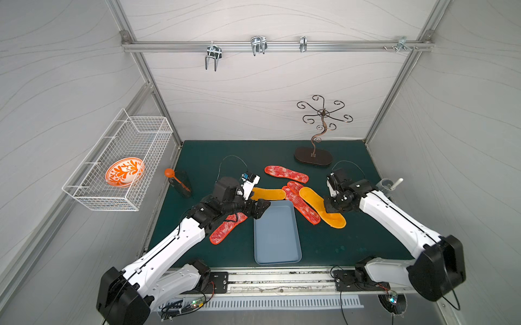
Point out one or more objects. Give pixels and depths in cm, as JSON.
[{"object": "orange patterned bowl", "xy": [124, 172], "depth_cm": 67.5}, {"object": "white wire basket", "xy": [117, 175], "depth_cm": 65.8}, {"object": "bronze scroll jewelry stand", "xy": [308, 155], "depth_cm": 115.4}, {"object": "aluminium top rail", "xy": [127, 46], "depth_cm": 79.0}]
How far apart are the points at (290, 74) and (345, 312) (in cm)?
98.7
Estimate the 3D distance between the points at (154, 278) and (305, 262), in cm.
57.2
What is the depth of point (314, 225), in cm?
90.3
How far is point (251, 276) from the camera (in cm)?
77.4
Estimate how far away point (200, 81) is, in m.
0.975
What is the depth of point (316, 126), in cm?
98.8
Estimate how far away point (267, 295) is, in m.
0.730
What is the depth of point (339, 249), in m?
0.835
